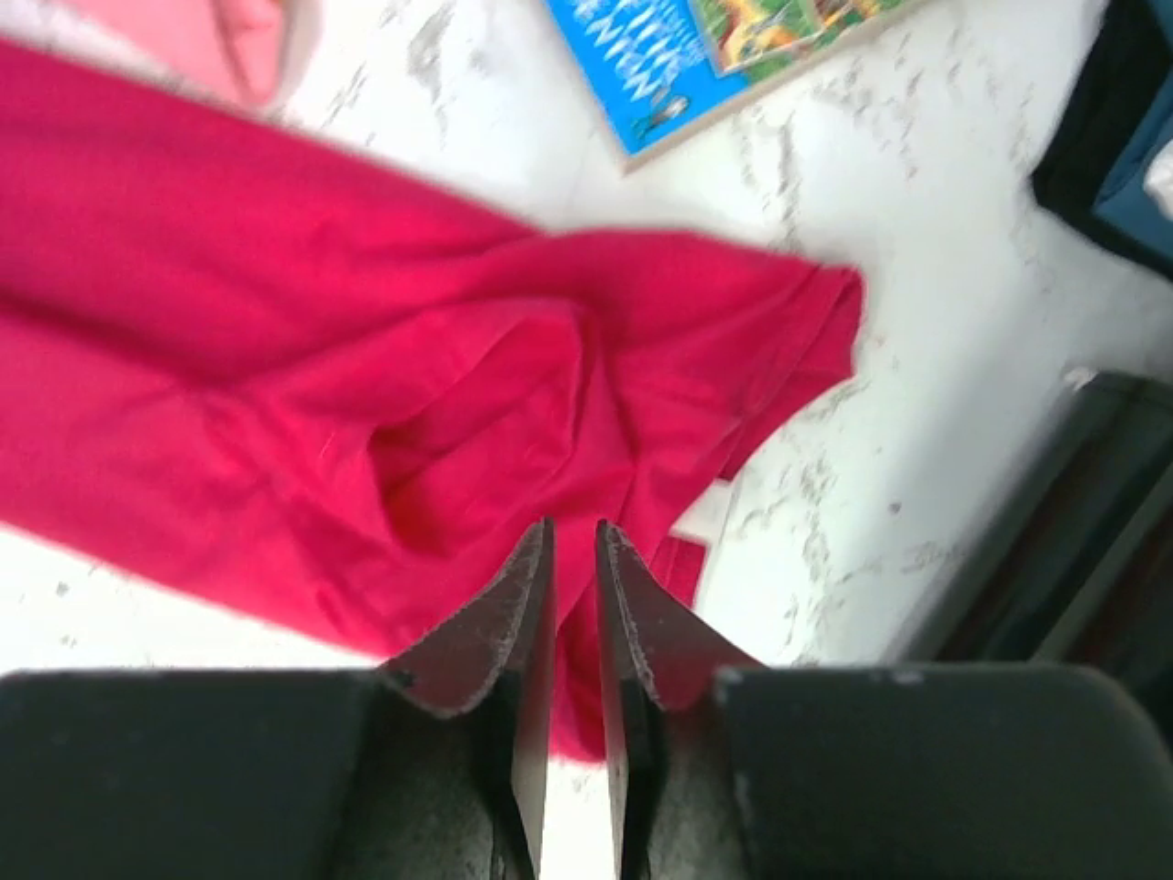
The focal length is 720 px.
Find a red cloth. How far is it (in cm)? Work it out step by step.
Position in the image: (303, 380)
Opposite edges: (310, 633), (430, 187)
Apparent size = √((430 − 310)² + (633 − 187)²) = 462 px
Actual size ≈ 19.3 cm
Distance = focal length × actual size ÷ apparent size = 720 × 19.3 ÷ 462 = 30.1 cm
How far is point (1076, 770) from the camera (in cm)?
3.1
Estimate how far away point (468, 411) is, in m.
0.296
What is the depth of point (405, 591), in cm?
29.7
